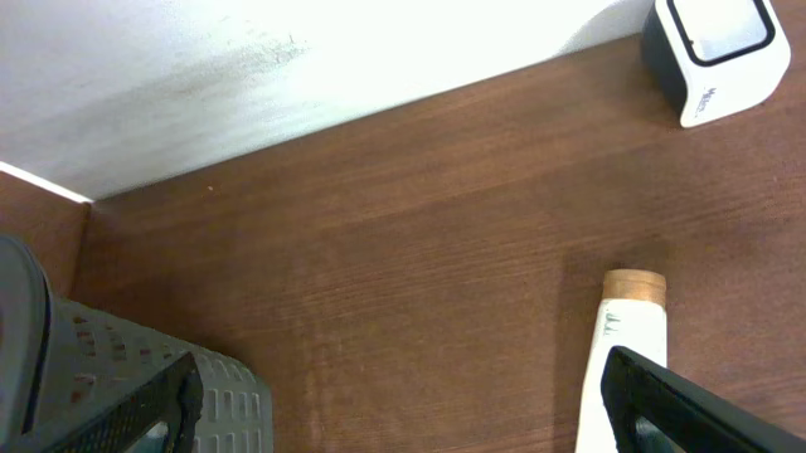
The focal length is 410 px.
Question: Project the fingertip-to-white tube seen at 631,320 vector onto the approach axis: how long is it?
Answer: Around 19.5 cm.

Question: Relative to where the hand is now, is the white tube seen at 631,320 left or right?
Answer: Right.

